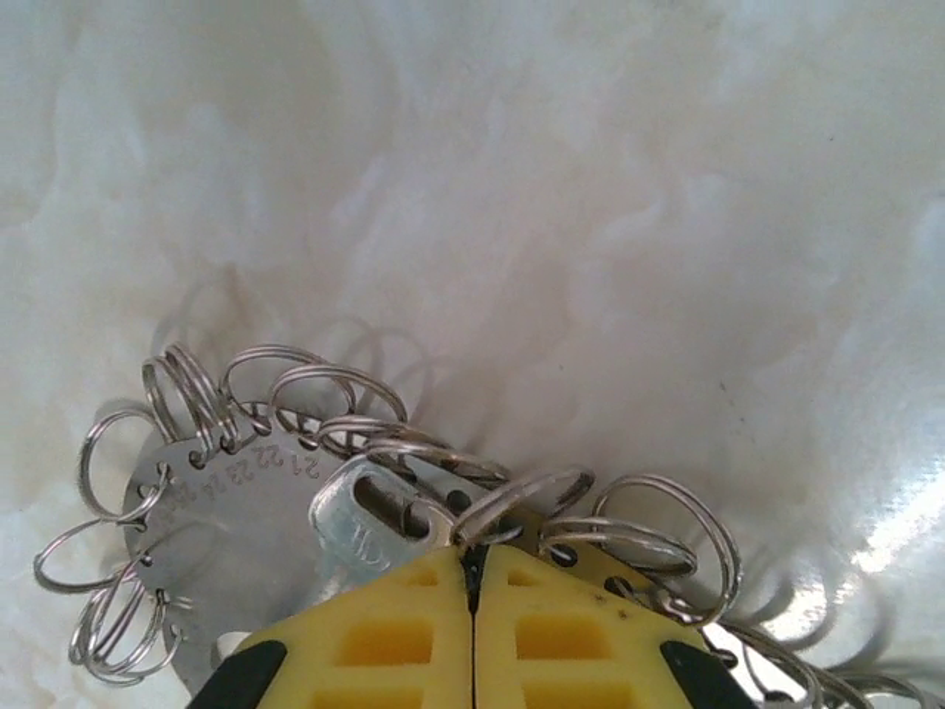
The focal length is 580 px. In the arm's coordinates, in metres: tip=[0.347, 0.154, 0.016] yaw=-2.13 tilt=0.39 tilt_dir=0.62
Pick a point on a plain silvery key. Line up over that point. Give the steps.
Plain silvery key: at (362, 517)
Spot straight below the gripper: (495, 547)
Offset right in the image ~ -0.023 m
Offset up in the image ~ 0.005 m
Image right, in the arm's axes = (cos(yaw), sin(yaw)) = (cos(-2.13), sin(-2.13)) = (-0.531, -0.848)
Image up, in the arm's axes = (-sin(yaw), cos(yaw)) = (0.848, -0.531)
Move = offset right * image right + offset up * image up = -0.023 * (-0.531, -0.848) + 0.005 * (0.848, -0.531) = (0.016, 0.017) m
New position = tip + move = (0.347, 0.154) + (0.016, 0.017) = (0.363, 0.171) m
Distance to move = sqrt(0.016**2 + 0.017**2) = 0.023 m
Lined up before the move (within 0.02 m)? 0.023 >= 0.02, so no
